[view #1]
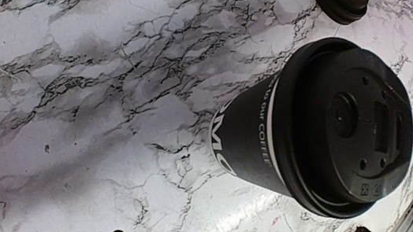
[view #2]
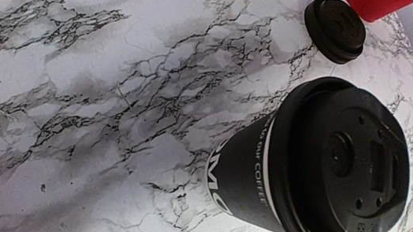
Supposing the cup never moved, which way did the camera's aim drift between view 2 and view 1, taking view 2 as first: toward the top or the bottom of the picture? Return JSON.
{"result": "the bottom"}
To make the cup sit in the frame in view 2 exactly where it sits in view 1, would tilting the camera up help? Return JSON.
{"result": "no"}
